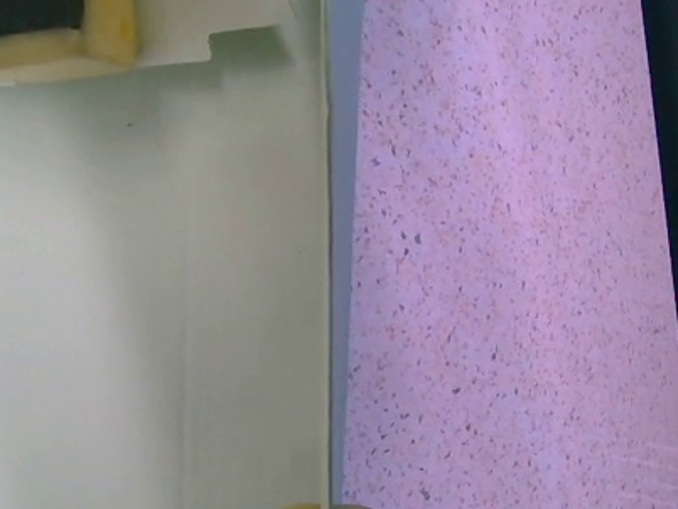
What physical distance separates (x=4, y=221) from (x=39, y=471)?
0.189 feet

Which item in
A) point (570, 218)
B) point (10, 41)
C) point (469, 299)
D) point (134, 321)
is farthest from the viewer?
point (570, 218)

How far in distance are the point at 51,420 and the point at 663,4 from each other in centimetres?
45.3

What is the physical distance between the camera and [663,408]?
1.505 feet

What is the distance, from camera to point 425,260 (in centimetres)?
27.9

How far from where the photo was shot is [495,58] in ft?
1.033

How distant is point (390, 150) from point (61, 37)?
20.2 centimetres

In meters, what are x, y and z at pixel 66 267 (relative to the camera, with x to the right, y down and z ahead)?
(-0.059, 0.003, 0.142)

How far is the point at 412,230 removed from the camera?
273 mm

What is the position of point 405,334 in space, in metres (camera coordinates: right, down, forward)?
(0.027, 0.033, 0.270)

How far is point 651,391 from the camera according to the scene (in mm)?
442

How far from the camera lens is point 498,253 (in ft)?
1.038

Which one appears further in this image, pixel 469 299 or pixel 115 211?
pixel 469 299

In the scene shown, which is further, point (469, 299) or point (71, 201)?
point (469, 299)

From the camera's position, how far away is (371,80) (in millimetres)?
257

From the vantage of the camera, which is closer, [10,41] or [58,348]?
[10,41]

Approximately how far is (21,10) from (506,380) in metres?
0.292

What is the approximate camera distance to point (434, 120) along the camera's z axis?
28.3 centimetres

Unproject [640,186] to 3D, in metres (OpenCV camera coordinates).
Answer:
(0.191, -0.043, 0.426)

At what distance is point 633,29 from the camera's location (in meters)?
0.418

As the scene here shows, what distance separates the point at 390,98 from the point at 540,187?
0.117 m

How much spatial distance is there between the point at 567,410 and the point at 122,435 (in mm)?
288

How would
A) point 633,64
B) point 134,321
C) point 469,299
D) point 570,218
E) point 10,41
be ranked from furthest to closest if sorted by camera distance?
point 633,64 → point 570,218 → point 469,299 → point 134,321 → point 10,41
